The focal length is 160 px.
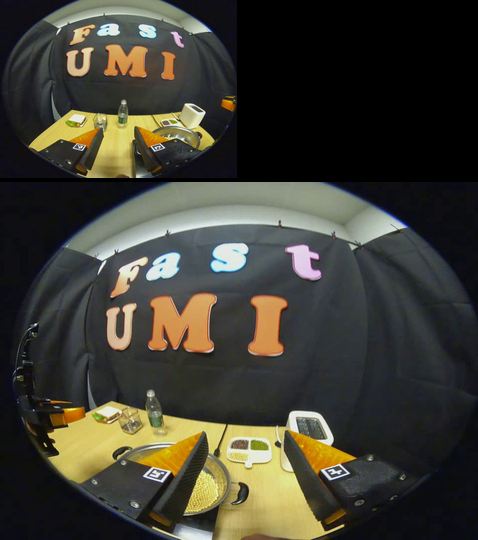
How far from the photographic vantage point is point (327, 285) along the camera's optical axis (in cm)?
60.2

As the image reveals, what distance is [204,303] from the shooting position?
653 millimetres

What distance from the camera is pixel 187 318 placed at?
673 mm

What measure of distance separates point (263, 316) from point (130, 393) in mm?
873

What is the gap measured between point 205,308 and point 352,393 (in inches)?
34.64

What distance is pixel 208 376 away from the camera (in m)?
0.710

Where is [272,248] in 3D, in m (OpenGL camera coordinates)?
(0.159, 0.645, -0.594)

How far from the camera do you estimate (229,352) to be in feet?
2.256

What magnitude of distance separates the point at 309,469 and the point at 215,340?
0.655 metres

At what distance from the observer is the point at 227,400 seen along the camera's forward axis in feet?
2.363

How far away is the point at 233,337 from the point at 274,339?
0.175 meters

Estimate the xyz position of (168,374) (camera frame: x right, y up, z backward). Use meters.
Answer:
(-0.343, -0.072, -0.726)

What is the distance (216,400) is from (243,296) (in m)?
0.553

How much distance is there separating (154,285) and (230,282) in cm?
41.4

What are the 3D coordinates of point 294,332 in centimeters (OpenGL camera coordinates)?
(24.0, 14.2, -65.2)

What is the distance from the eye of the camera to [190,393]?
732 millimetres

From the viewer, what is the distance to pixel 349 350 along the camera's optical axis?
2.103 ft

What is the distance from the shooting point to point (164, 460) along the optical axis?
8.0 cm
